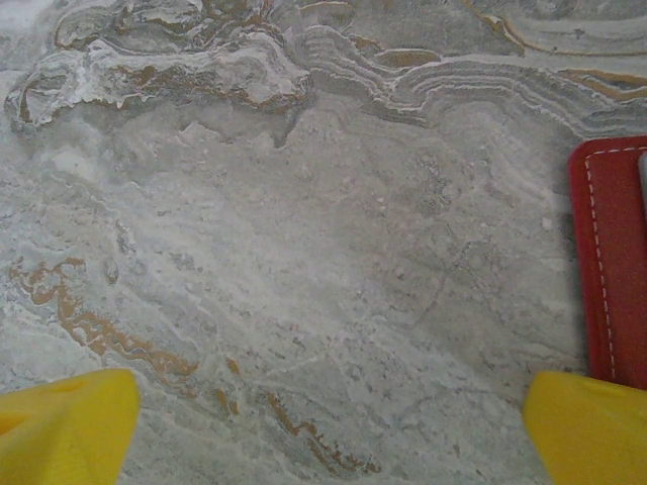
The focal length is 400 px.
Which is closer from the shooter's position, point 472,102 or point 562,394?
point 562,394

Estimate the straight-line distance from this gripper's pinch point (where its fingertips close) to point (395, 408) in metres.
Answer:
0.017

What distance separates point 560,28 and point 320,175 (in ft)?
0.238

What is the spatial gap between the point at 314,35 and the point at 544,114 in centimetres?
6.7

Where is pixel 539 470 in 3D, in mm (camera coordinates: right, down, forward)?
(49, 52, 90)

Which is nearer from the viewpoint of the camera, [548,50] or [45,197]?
[548,50]

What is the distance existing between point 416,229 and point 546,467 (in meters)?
0.061

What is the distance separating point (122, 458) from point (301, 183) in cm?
7.9

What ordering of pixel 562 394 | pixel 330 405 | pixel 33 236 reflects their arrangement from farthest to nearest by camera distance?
pixel 33 236 → pixel 330 405 → pixel 562 394

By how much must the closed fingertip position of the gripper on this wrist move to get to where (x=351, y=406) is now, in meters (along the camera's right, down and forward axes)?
(0.004, 0.006, 0.007)

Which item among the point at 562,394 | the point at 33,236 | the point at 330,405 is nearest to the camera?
the point at 562,394

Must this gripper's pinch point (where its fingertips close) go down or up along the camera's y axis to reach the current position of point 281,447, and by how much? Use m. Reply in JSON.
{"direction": "down", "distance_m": 0.018}

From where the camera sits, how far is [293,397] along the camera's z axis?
10.3 centimetres

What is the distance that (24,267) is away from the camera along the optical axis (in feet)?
0.408

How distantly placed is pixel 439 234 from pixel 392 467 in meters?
0.059

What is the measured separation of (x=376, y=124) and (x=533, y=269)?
5.5cm

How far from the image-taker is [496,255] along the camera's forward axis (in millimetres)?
98

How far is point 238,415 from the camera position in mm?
105

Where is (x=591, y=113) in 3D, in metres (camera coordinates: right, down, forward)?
(0.065, -0.032, 0.098)

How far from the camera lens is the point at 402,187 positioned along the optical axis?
4.11 inches

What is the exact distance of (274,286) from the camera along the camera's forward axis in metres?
0.108

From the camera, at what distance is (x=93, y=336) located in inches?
4.59

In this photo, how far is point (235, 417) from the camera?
10.6 cm

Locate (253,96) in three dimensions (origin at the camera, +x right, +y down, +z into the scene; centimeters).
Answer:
(-2.2, -4.3, 11.6)

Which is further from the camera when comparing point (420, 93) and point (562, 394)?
point (420, 93)

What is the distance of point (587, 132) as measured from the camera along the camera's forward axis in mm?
97

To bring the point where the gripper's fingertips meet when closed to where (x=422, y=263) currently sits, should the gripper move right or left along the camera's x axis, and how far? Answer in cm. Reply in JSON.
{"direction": "right", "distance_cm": 2.3}
